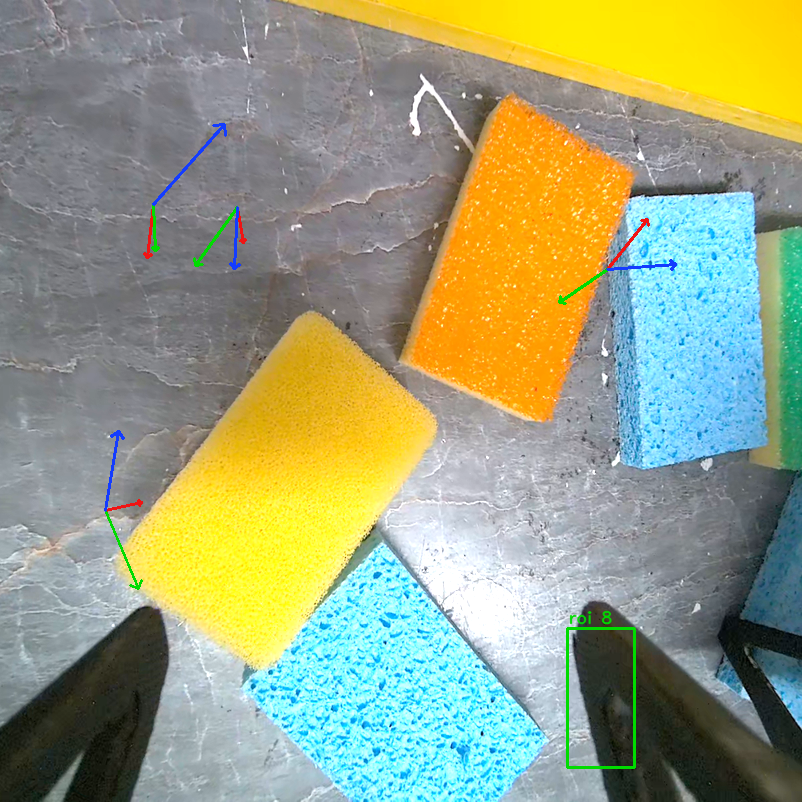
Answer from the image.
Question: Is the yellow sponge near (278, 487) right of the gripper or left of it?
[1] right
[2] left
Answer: [2] left

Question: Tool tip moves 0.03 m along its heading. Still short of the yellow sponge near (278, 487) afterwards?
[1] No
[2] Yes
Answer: [2] Yes

